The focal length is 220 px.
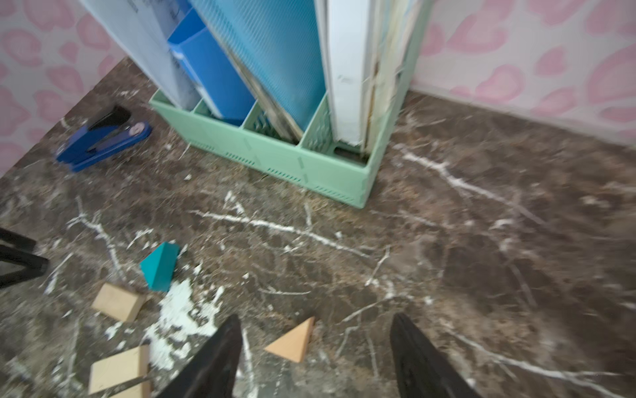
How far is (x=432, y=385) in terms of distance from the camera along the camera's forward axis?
64 mm

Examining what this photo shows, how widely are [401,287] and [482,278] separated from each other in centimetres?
9.2

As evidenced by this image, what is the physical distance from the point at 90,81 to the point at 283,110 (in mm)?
580

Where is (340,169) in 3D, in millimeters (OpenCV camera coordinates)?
(27, -31, 245)

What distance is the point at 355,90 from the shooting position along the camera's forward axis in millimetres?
248

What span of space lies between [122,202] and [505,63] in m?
0.62

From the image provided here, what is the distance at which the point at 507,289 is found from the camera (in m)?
0.25

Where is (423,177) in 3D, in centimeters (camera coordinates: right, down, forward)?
(15.3, -2.9, 31.6)

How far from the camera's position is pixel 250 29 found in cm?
19.5

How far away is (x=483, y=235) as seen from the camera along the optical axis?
0.28 meters

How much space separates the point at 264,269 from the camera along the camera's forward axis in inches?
11.65

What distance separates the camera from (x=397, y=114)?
346 mm

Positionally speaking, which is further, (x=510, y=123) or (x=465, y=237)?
(x=510, y=123)

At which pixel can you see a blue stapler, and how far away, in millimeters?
(103, 141), 415 millimeters

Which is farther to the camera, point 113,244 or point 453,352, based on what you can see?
point 113,244

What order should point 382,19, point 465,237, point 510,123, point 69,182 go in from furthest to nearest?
point 69,182 > point 510,123 > point 465,237 > point 382,19

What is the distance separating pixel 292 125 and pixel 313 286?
18.8 cm

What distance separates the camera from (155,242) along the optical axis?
1.093 feet
